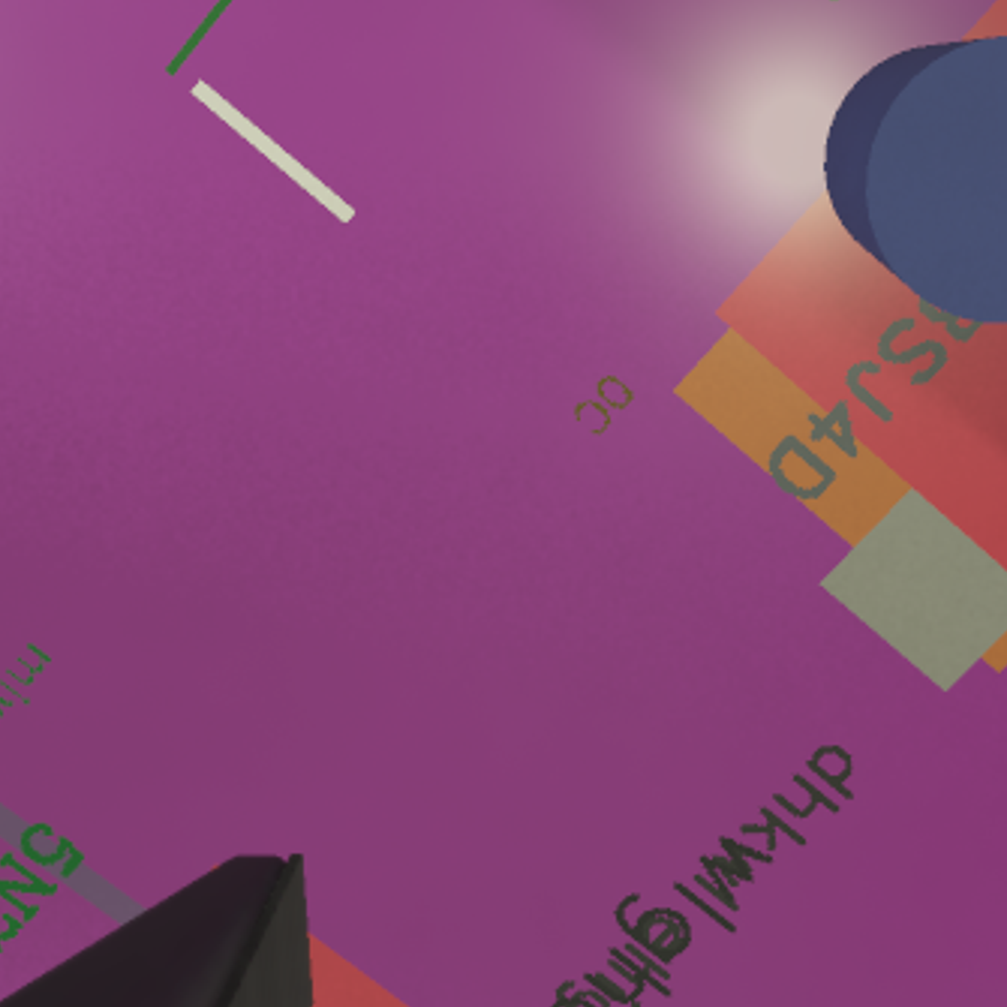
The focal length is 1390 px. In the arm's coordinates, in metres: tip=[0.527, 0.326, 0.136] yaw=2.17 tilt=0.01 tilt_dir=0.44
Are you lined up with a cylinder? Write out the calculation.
Cylinder: pixel (990, 172)
Spot straight below the gripper: (723, 458)
Offset right in the image ≈ 0.034 m
Offset up in the image ≈ 0.055 m
Image right, in the arm's axes = (cos(yaw), sin(yaw)) = (cos(2.17), sin(2.17)) = (-0.564, 0.826)
Image up, in the arm's axes = (-sin(yaw), cos(yaw)) = (-0.826, -0.564)
Move = offset right × image right + offset up × image up = 0.034 × (-0.564, 0.826) + 0.055 × (-0.826, -0.564) = (-0.065, -0.003) m
New position = tip + move = (0.527, 0.326) + (-0.065, -0.003) = (0.462, 0.323) m
Length of the move = √((-0.065)² + (-0.003)²) = 0.065 m
Lined up (within 0.02 m)? 0.065 ≥ 0.02, so no
